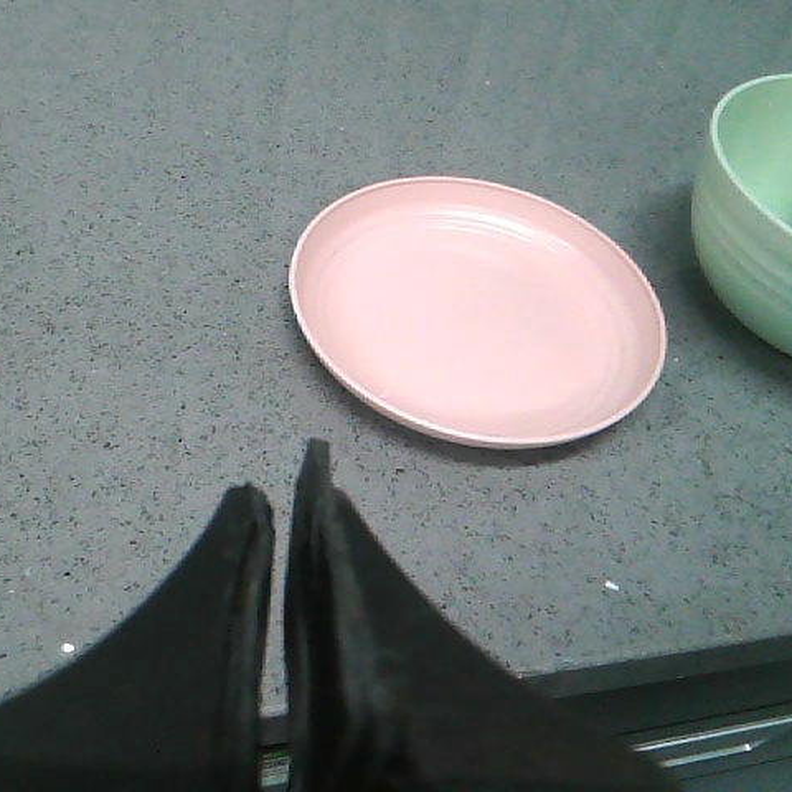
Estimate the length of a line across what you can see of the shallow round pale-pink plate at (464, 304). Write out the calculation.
Physical span ≈ 19.2 cm
Edges: (292, 260), (660, 365)
Apparent span = √((660 - 292)² + (365 - 260)²) = 383 px
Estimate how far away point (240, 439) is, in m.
0.384
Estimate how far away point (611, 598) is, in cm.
34.6
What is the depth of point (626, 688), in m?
0.339
